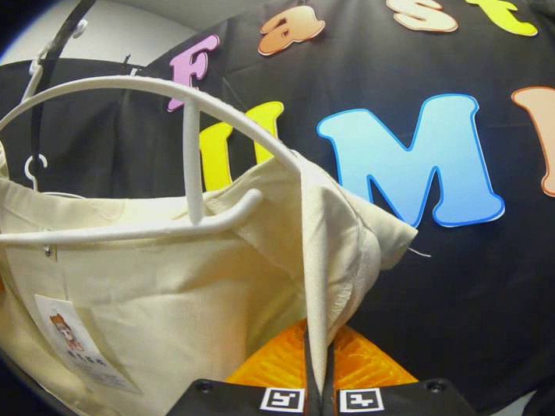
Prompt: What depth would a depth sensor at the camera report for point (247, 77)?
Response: 67.5 centimeters.

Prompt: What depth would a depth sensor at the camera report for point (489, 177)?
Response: 36.1 centimeters.

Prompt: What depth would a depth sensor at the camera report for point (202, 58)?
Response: 77.1 centimeters.

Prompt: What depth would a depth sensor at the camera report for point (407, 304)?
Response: 45.1 centimeters.

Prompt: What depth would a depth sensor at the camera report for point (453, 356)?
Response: 40.2 centimeters.

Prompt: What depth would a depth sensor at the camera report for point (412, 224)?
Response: 44.4 centimeters.

